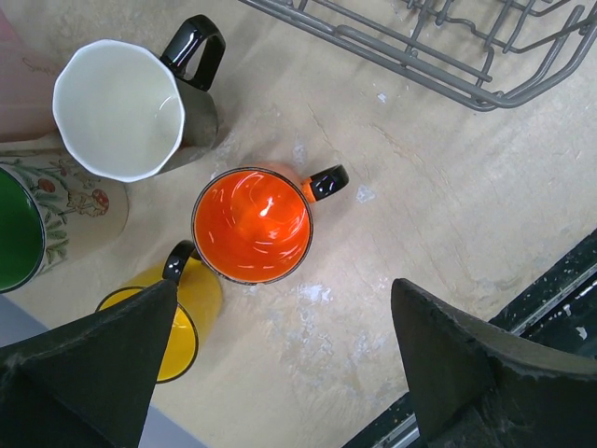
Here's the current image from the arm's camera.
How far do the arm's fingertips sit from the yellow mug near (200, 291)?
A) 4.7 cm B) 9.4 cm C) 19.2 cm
C
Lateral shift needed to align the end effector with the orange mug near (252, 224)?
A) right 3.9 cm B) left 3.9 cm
B
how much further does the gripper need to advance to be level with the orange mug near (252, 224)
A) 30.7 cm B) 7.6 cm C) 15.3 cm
C
